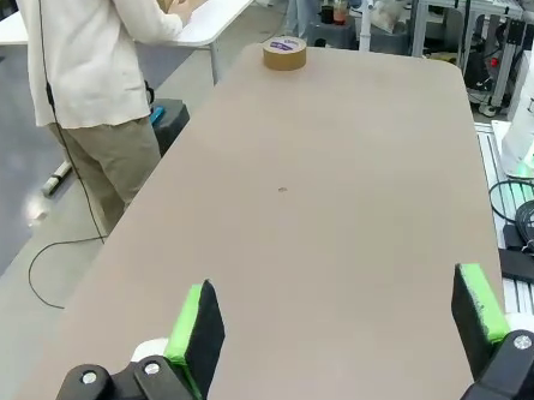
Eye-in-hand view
[request] Any idea how wide the tape roll near 282,52 is? Answer in inches.
[reply] approx. 4.0 inches
[request] If I'm looking through this camera, how far away is the tape roll near 282,52? Answer in inches.
[reply] approx. 41.3 inches
